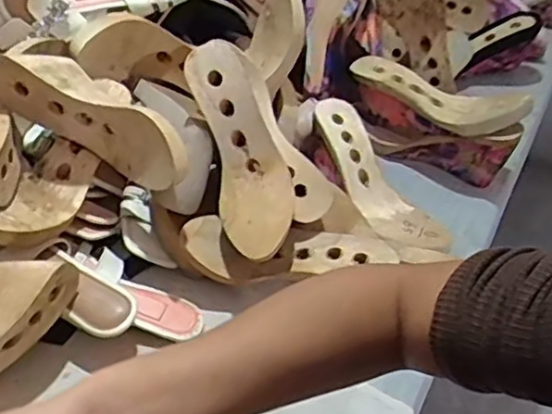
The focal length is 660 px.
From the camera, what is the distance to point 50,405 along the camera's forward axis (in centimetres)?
33.3

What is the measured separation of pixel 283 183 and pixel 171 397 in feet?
1.262

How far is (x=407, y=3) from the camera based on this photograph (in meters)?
0.910

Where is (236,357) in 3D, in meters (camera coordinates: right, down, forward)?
(-0.022, 0.084, 0.366)

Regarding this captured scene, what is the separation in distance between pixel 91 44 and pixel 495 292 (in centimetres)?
56.5

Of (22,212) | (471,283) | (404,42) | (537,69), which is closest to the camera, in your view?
(471,283)

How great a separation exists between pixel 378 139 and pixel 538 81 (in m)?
0.328

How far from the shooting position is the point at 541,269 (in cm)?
33.8

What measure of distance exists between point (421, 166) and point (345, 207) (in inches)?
7.90

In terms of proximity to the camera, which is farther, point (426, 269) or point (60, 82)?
point (60, 82)

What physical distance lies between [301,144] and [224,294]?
0.254 metres

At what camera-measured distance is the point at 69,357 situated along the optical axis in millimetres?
670

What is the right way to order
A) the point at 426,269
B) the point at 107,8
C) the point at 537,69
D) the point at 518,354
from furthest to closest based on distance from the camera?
the point at 537,69 > the point at 107,8 > the point at 426,269 > the point at 518,354

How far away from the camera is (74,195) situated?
70.3 centimetres

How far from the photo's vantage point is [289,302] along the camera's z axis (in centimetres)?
38.9

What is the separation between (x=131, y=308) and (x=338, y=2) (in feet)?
1.634

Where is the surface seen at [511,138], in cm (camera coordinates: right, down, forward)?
(28.8, -8.4, 82.1)

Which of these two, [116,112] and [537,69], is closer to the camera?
[116,112]

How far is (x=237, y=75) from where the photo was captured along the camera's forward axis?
2.252ft

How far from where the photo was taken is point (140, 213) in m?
0.772

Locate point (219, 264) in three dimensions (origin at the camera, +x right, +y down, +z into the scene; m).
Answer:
(-0.060, 0.062, 0.709)

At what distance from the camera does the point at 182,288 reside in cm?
72.8

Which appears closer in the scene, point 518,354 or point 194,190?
point 518,354
